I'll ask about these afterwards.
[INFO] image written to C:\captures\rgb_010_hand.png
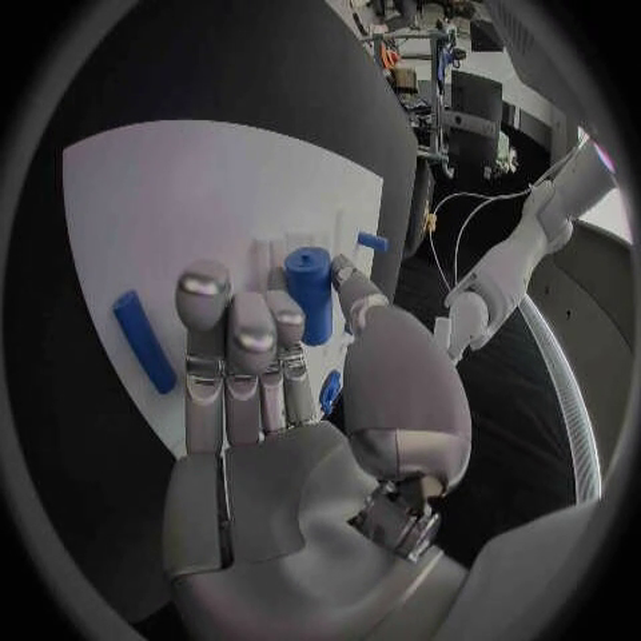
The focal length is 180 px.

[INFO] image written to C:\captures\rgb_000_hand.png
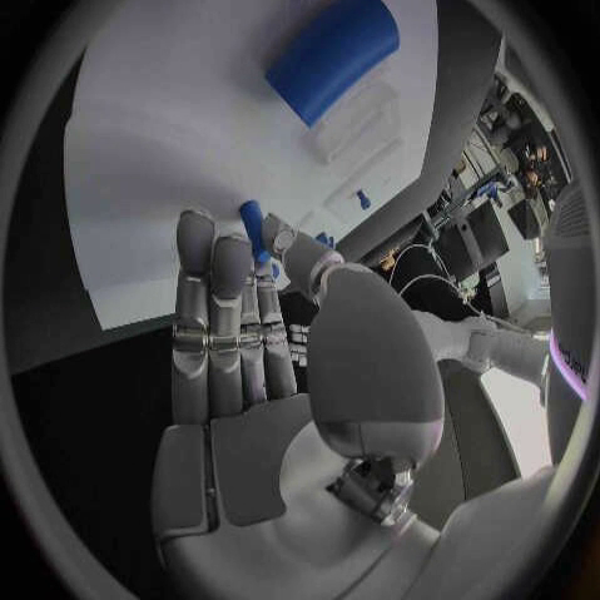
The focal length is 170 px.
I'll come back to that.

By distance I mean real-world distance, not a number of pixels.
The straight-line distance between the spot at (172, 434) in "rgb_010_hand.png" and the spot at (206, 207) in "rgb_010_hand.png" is 13.5 centimeters.
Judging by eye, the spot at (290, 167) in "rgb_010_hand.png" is 12.7 centimeters from the camera.
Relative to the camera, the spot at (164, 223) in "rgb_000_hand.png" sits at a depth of 8.8 centimeters.
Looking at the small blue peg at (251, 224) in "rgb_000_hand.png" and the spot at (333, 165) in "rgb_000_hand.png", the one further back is the spot at (333, 165) in "rgb_000_hand.png".
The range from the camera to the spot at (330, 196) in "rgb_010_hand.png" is 17.9 centimeters.
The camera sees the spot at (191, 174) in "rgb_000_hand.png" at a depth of 7.5 centimeters.
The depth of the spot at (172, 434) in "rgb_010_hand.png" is 10.3 centimeters.
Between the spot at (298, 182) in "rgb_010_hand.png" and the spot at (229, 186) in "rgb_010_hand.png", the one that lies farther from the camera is the spot at (298, 182) in "rgb_010_hand.png".
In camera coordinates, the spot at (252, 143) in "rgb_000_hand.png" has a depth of 8.3 centimeters.
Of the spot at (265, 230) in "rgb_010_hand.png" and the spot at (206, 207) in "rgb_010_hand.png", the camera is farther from the spot at (265, 230) in "rgb_010_hand.png".
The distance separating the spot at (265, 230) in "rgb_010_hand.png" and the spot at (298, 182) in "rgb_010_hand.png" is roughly 4.8 centimeters.
